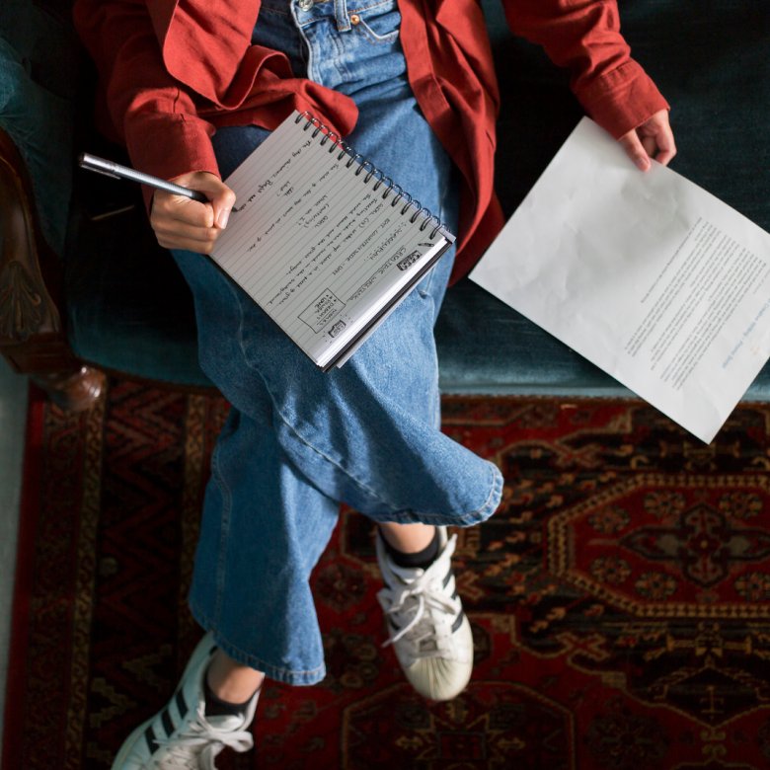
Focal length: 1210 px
Prompt: For the spiral notebook and the white sneaker at pixel [427, 622], whose distance to the camera is larger?
Response: The white sneaker.

Prompt: For the silver pen at pixel [136, 177] and the spot at [38, 572], whose distance to the camera is larger?
Response: The spot at [38, 572].

Prompt: For the spot at [744, 472] and the spot at [320, 203], whose distance to the camera is larger?
Response: The spot at [744, 472].

Prompt: What's the z-distance of the spot at [242, 649] from the camera (feet)? A rough figure will do.
Response: 5 feet.

Prompt: How far would I have to move to get from the white sneaker at pixel [427, 622] to the spiral notebook at pixel [325, 239] in a straight line (feet)? A rough figure will do.
Response: 2 feet.

Prompt: From the spot at [320, 203], how far is the spot at [242, 649] (feet)? A rough figure will do.
Response: 2 feet.

